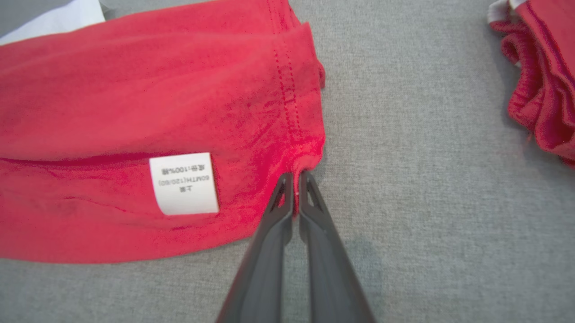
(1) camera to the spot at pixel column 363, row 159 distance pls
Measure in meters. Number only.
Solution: 0.130
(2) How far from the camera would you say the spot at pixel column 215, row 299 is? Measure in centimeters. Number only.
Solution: 11.4
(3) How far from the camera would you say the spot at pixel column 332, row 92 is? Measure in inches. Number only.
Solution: 5.8
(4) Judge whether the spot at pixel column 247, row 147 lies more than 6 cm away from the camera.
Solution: yes
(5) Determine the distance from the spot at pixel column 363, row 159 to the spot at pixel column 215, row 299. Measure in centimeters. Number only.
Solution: 11.1
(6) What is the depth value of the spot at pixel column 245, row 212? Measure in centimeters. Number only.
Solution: 11.9
